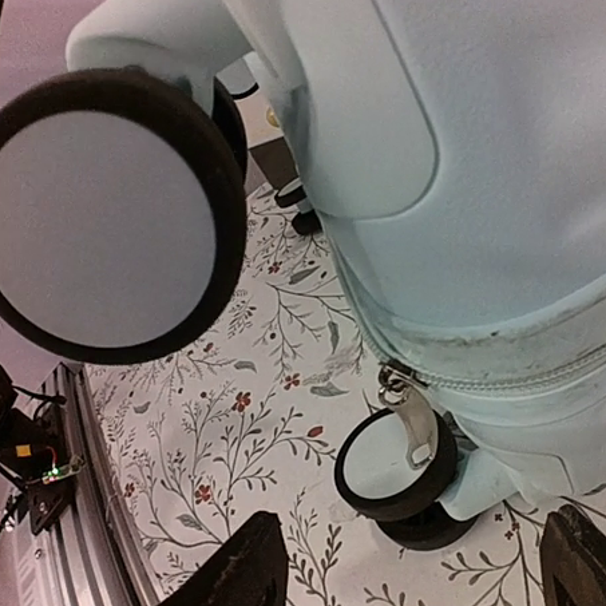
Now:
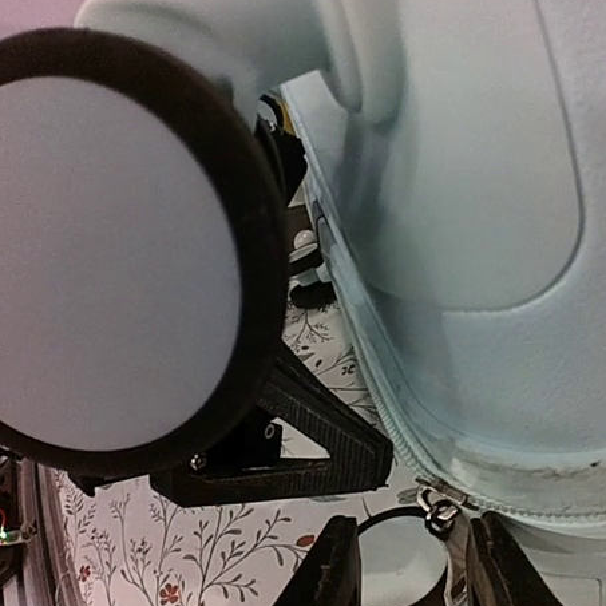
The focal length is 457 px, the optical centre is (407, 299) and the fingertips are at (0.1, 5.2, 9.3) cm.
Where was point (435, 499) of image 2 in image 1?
[391, 376]
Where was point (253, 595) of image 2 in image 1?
[273, 484]
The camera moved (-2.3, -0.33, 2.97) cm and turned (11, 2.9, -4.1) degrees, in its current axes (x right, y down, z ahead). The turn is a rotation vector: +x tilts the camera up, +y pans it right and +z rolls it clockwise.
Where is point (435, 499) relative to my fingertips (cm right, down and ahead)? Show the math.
Match in image 1: (391, 376)
Lens distortion: noticeable, but triangulation still works here
Without the rotation = (391, 376) rotated by (-11, -2.9, 4.1) degrees = (357, 469)
Shift in x = 357 − 435 = -78 px
Pixels from centre = 357 − 407 = -50 px
Depth = (focal length × move right − pixels from centre × move ahead) / shift = (457 × (-2.3) − (-50) × 2.97) / (-78) = (-1051.1 − (-148.5)) / (-78) = -902.6 / (-78) = 11.6 cm
Right of the camera ≈ 0.8 cm
Down from the camera ≈ 5.4 cm
From the fingertips = (right, down, depth) − fingertips = (0.8, 5.4, 11.6) − (0.1, 5.2, 9.3) = (0.7, 0.2, 2.3) cm
If I closed now, would that point be between the fingertips? no
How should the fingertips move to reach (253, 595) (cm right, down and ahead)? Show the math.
Match in image 1: (273, 484)
Lens distortion: too large to triangulate
Depth ≈ 19.7 cm
Right of the camera ≈ -8.2 cm
Down from the camera ≈ 15.7 cm
From the fingertips = (right, down, depth) − fingertips = (-8.2, 15.7, 19.7) − (0.1, 5.2, 9.3) = (-8.3, 10.5, 10.4) cm
If I closed now, would that point be between the fingertips? no
